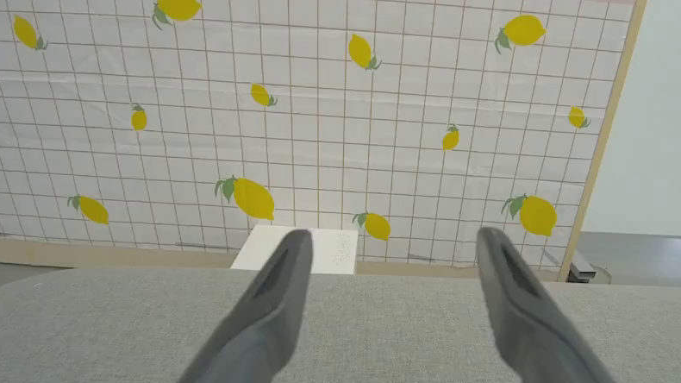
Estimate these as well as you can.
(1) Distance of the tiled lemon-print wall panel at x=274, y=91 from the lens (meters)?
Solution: It's roughly 0.813 m from the lens.
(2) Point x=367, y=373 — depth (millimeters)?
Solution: About 272 mm from the camera.
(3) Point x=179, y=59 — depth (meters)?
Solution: 0.802 m, roughly.
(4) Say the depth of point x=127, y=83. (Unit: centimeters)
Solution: I'd estimate 82.9 cm.
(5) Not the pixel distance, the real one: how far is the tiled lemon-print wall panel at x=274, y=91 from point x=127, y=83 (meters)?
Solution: My estimate is 0.276 m.
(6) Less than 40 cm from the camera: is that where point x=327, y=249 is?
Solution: Nope
